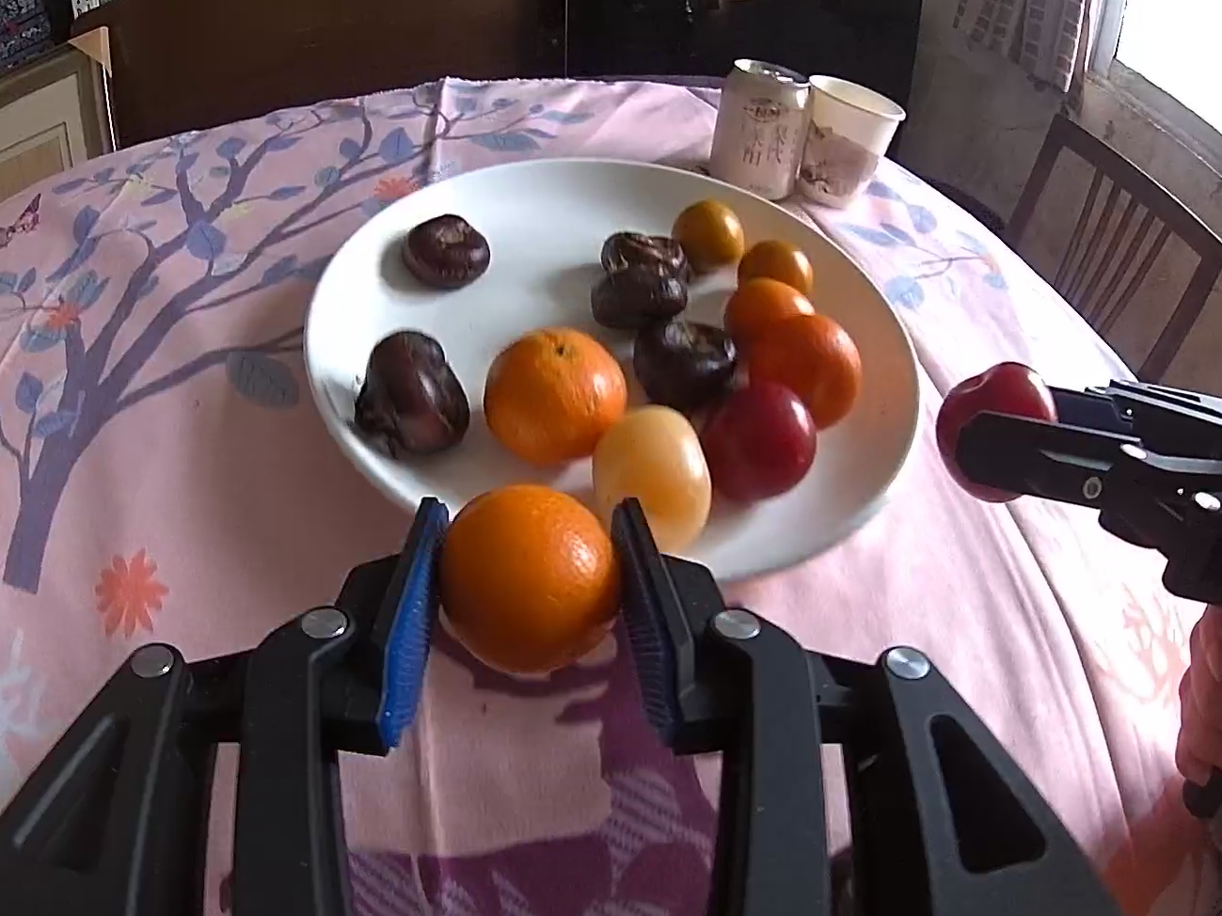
- Would the dark brown round fruit at x=443, y=248 take up less of the picture if it were relocated to the orange at x=527, y=559's position? Return JSON.
- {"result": "no"}
- Would the dark brown round fruit at x=443, y=248 need a longer hook than the orange at x=527, y=559 to pull it in to the camera? Return JSON.
- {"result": "yes"}
- If you swept your gaze across the photo from one side edge to the other, which edge, right or left, should you start from to reach the pink patterned cloth at x=88, y=461 as early as possible? Return JSON.
- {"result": "left"}
